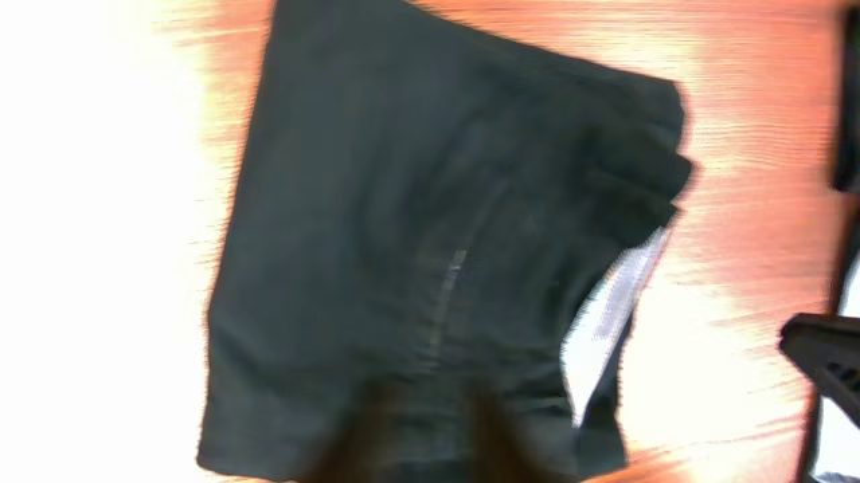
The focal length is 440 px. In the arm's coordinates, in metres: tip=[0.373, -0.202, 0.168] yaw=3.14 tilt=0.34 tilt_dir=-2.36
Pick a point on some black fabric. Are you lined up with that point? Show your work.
Black fabric: pixel (464, 168)
Where the gripper would land: (359, 237)
Offset right in the image ≈ 0.064 m
Offset up in the image ≈ 0.039 m
Image right, in the arm's axes = (cos(yaw), sin(yaw)) = (cos(3.14), sin(3.14)) = (-1.000, 0.002)
Image up, in the arm's axes = (-sin(yaw), cos(yaw)) = (-0.002, -1.000)
Move = offset right × image right + offset up × image up = 0.064 × (-1.000, 0.002) + 0.039 × (-0.002, -1.000) = (-0.064, -0.039) m
Target = tip + move = (0.373, -0.202) + (-0.064, -0.039) = (0.309, -0.241) m
Distance to move = √((-0.064)² + (-0.039)²) = 0.075 m
Lined up (within 0.02 m)? 0.075 ≥ 0.02, so no
